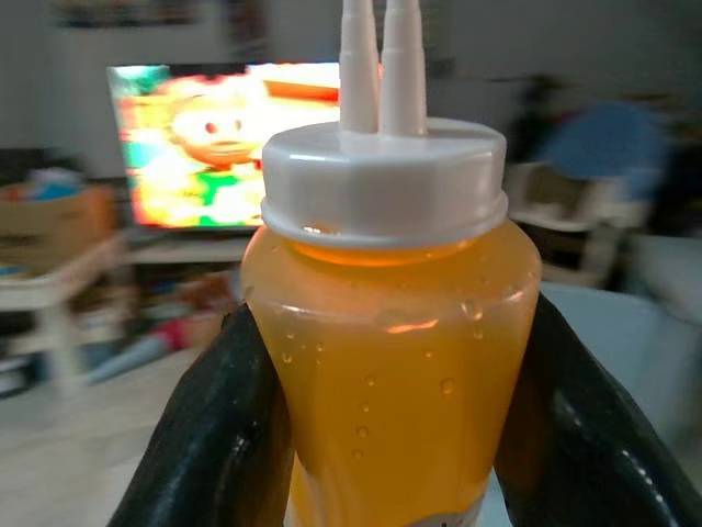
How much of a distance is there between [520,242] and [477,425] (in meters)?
0.03

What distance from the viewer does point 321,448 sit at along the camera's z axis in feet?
0.22

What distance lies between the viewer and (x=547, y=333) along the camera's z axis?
0.212 feet

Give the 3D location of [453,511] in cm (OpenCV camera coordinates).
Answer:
(1.7, 4.1, 7.3)

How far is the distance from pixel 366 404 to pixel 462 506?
0.097 ft

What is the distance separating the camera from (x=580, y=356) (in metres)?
0.06

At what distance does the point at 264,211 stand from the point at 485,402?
0.04 meters

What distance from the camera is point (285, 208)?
6.1cm

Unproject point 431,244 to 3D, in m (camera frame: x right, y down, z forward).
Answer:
(0.011, -0.002, 0.059)

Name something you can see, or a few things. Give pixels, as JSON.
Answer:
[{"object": "orange squeeze bottle", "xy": [391, 363]}]

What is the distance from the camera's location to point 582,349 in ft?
0.20

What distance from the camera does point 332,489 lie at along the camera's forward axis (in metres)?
0.07

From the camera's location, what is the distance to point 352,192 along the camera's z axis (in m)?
0.06

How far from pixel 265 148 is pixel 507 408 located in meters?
0.05

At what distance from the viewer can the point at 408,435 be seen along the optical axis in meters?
0.06
